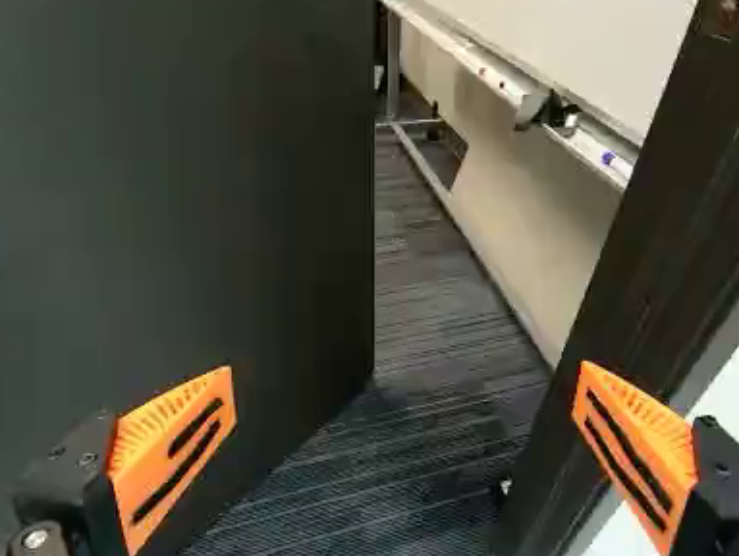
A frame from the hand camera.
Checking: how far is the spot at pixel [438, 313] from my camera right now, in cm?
About 145.0 cm.
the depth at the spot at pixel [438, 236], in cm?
About 176.0 cm.
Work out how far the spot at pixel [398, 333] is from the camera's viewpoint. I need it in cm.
About 139.5 cm.
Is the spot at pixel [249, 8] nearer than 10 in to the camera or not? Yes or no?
No.
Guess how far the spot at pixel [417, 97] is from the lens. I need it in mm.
About 2518 mm.
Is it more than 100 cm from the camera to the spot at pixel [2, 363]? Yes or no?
No.
